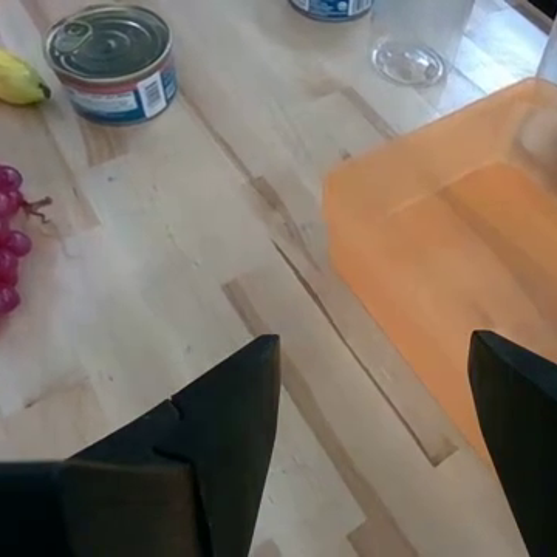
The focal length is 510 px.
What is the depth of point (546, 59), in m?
0.339
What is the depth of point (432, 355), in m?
0.296
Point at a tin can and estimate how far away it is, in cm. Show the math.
Position in the image: (109, 45)
Edges: (55, 71), (170, 58)
Apparent size = sqrt((170 - 55)**2 + (71 - 58)**2) = 116 px
True size ~ 7.6 cm
Depth = focal length * true size / apparent size = 510 * 7.6 / 116 = 33.4 cm
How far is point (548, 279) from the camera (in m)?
0.333
